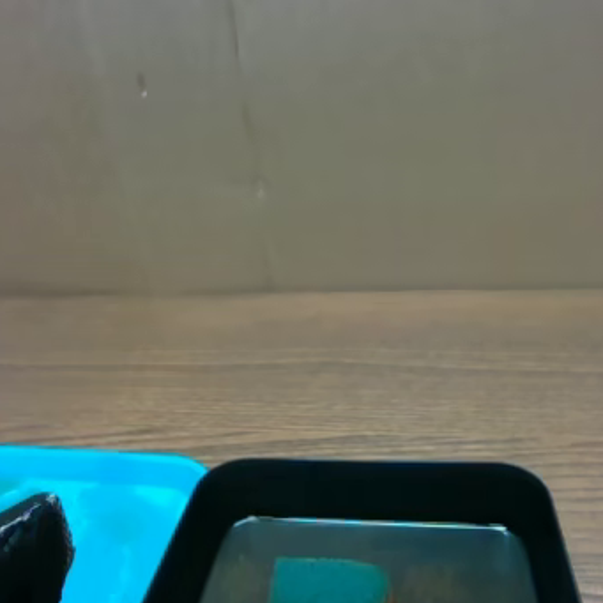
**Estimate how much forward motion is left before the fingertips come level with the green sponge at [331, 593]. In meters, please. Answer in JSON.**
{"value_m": 0.110}

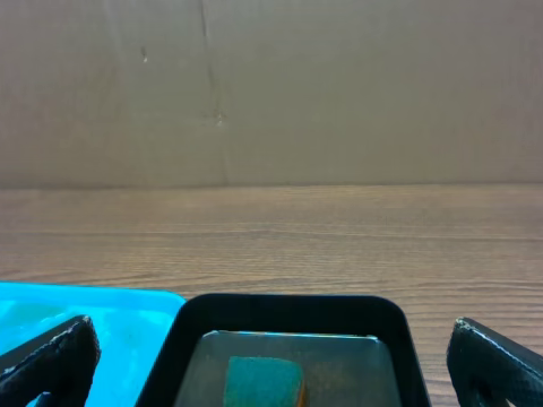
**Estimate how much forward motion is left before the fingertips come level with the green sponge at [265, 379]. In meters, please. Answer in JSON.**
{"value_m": 0.110}

